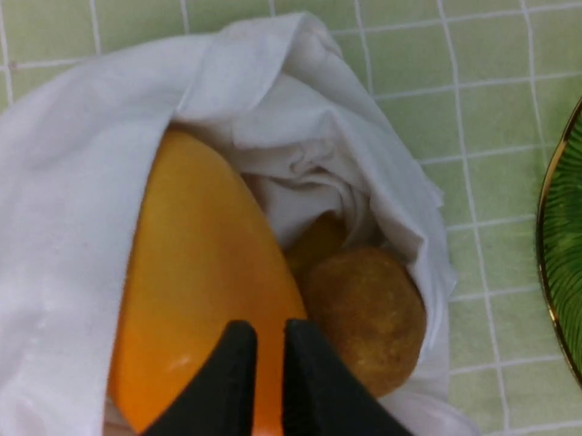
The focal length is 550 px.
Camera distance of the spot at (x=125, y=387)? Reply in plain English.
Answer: The camera is 0.136 m from the spot at (x=125, y=387).
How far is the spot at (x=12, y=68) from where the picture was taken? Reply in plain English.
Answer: The camera is 0.272 m from the spot at (x=12, y=68).
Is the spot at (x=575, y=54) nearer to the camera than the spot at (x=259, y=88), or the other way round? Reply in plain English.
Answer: The spot at (x=259, y=88) is in front.
